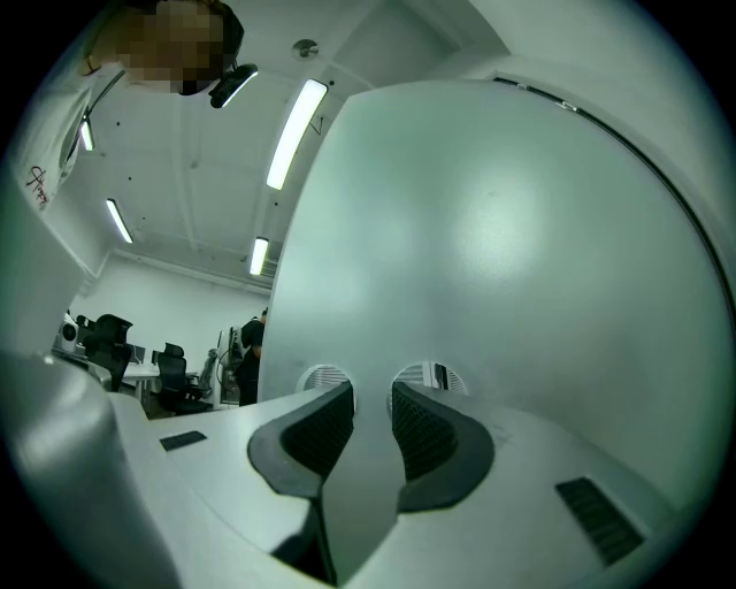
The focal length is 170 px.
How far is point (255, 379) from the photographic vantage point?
1195 millimetres

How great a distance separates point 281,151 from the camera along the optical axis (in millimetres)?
1307

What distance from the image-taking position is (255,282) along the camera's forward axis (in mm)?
3983

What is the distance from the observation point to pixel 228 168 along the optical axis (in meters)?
1.732
